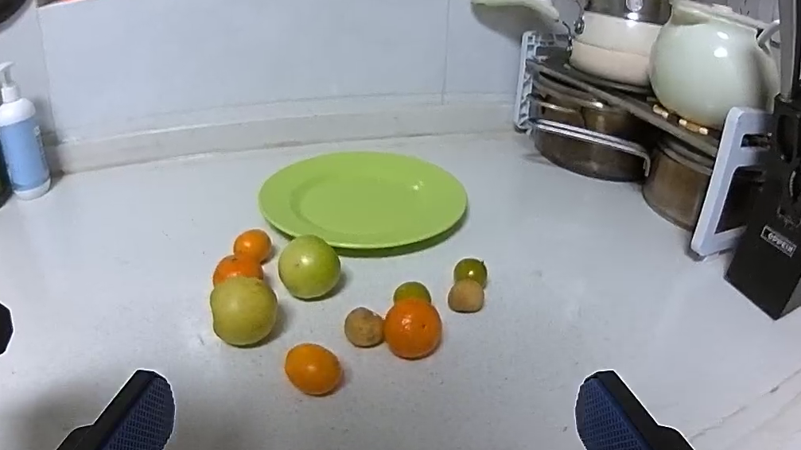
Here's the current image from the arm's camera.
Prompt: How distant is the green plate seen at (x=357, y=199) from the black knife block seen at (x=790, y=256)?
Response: 463 mm

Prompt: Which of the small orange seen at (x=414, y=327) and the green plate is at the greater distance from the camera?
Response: the green plate

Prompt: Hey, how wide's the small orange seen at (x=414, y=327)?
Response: 39 mm

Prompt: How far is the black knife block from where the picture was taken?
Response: 339 mm

